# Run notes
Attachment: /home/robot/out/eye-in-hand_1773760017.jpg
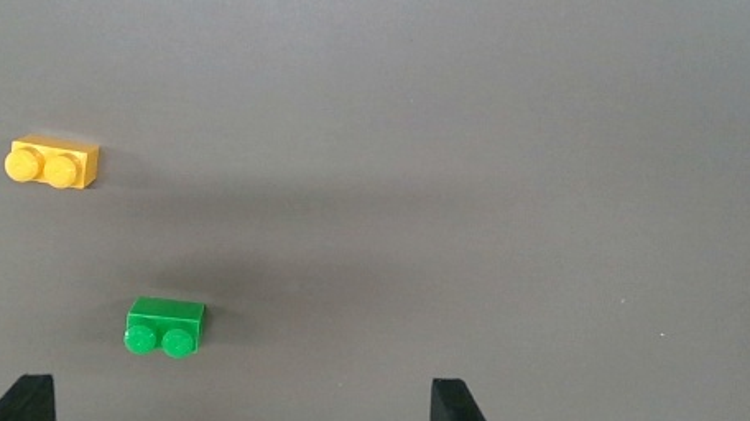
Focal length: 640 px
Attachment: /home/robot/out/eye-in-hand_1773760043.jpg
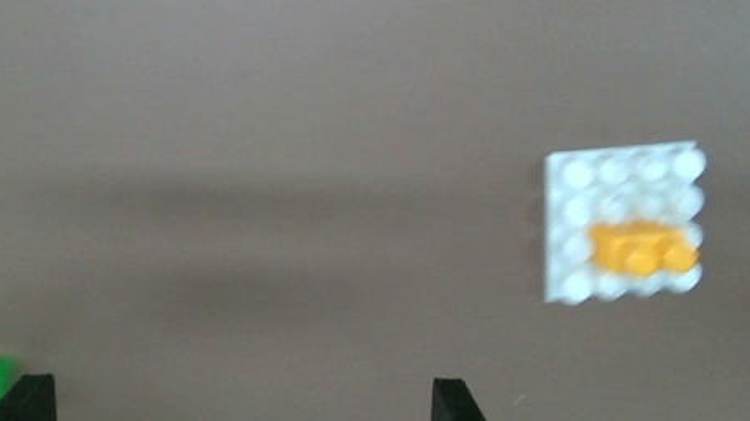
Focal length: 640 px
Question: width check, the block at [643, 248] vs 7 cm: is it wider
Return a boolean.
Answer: false

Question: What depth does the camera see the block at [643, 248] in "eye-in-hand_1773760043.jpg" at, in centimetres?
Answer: approximately 51.2 cm

